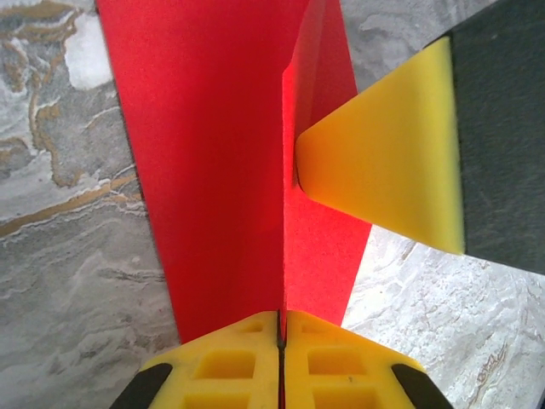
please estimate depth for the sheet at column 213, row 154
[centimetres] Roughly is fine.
Looks like 10 cm.
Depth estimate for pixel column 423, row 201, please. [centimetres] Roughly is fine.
Its depth is about 6 cm.
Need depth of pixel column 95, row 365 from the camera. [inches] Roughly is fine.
Close to 3 in.
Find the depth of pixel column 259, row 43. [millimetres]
It's about 110 mm away.
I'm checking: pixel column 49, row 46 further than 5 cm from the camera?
Yes
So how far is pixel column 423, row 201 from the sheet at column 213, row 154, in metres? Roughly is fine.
0.06 m or so.
